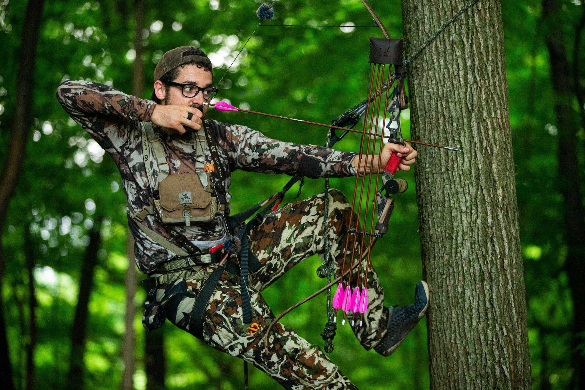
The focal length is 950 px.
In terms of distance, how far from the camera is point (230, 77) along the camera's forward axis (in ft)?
37.6

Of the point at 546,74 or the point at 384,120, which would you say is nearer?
the point at 384,120

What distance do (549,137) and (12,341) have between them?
39.1 feet

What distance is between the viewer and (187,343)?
76.0 ft

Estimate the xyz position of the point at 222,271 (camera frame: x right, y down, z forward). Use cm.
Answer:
(-37, 41, 507)

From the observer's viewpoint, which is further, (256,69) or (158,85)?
(256,69)

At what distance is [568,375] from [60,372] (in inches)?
409

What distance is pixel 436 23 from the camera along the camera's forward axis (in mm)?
5035

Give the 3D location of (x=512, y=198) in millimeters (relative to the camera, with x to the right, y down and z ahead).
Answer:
(1165, 20, 5008)

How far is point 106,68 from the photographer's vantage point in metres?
11.5

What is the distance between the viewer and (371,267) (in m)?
5.43

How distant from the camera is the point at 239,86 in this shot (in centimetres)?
1188

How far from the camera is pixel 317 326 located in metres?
18.1

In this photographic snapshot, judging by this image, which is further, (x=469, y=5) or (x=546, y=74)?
(x=546, y=74)

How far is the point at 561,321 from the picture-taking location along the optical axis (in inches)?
691

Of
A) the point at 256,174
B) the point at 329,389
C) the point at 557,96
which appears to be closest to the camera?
the point at 329,389

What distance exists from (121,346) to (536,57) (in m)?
14.5

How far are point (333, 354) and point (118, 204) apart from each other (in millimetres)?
11358

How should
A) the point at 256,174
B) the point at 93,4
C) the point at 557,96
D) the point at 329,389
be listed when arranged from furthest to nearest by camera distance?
1. the point at 256,174
2. the point at 93,4
3. the point at 557,96
4. the point at 329,389

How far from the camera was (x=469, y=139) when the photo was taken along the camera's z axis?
4937 mm

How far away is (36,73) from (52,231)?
3.93 meters

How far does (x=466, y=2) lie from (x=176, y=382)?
21.5m

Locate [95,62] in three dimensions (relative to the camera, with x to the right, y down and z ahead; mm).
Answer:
(-2375, -1605, 11437)
